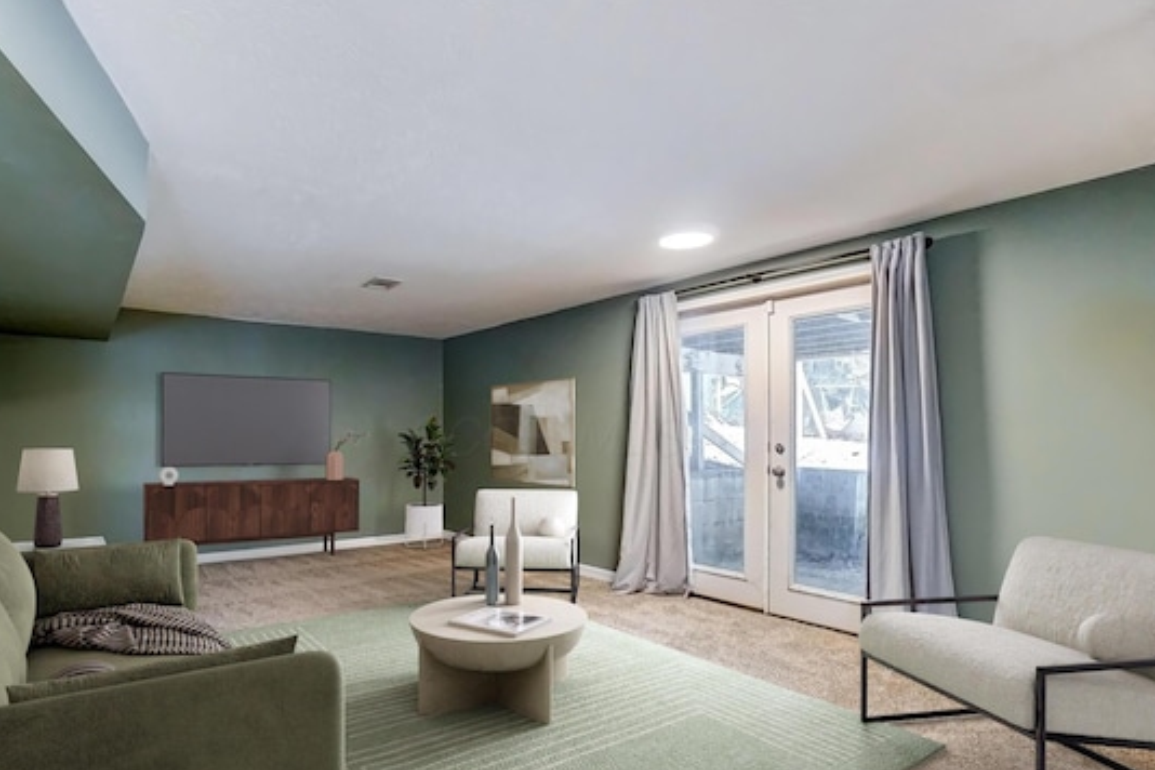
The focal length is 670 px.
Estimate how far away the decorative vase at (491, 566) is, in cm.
313.1
